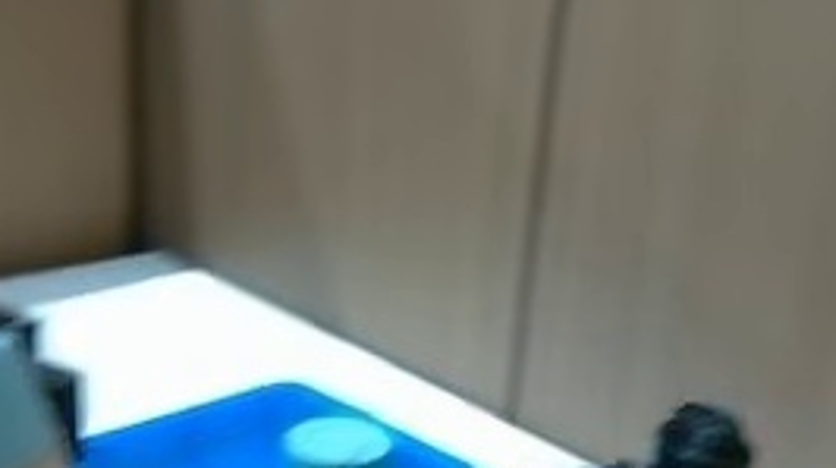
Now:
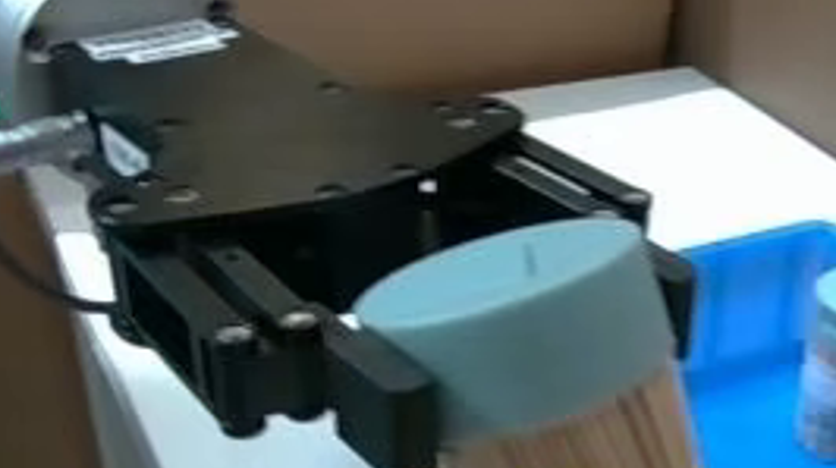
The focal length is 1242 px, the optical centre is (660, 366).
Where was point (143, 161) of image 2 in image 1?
out of view
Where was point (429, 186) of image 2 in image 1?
out of view
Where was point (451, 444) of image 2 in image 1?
out of view
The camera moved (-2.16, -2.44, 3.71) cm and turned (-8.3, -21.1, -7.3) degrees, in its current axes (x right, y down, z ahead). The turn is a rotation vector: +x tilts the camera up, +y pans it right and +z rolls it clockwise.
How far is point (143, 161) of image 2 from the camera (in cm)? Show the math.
Match in image 1: out of view, so can't triangulate
Depth by eye ≈ 24.3 cm
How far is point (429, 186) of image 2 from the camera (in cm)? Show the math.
Match in image 1: out of view, so can't triangulate
Depth by eye ≈ 23.5 cm
